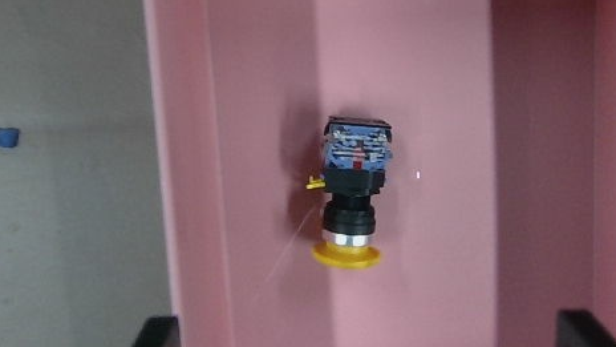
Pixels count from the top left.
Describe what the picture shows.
The picture looks down into a pink container holding a push-button switch with a yellow mushroom-shaped cap, a black collar and a blue and black block at its other end.

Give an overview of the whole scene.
A pink container with raised sides fills most of the view, and a push-button switch with a yellow cap lies on its floor. To the left of the container is a plain grey surface with a small blue object at the edge of the photo. Dark gripper tips show at the bottom left and bottom right.

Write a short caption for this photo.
A yellow-capped push-button switch lies in a pink bin.

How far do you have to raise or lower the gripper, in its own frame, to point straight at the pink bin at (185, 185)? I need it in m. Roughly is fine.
Up by 0.01 m.

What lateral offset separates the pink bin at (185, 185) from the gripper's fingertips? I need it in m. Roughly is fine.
Left by 0.07 m.

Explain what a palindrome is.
A palindrome is a word or phrase that reads the same forwards and backwards, such as "level".

